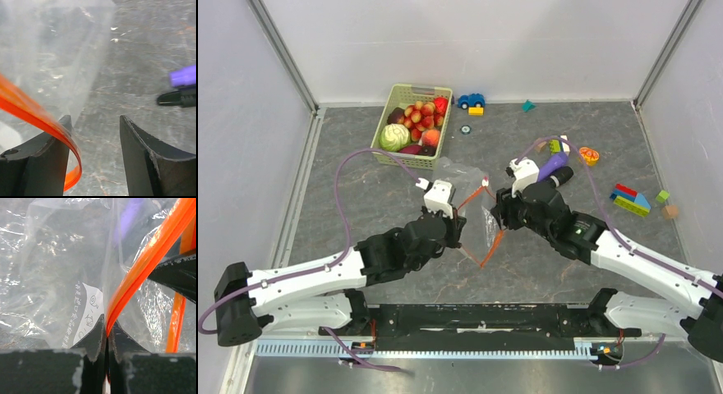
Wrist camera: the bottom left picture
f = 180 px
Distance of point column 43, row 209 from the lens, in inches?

around 14.8in

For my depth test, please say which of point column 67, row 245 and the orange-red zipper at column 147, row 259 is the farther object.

point column 67, row 245

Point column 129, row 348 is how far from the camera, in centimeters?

around 7.8cm

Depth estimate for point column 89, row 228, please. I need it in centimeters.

around 38.5cm

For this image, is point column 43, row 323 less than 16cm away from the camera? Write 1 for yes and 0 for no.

0

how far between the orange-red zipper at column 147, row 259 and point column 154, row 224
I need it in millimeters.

around 374mm

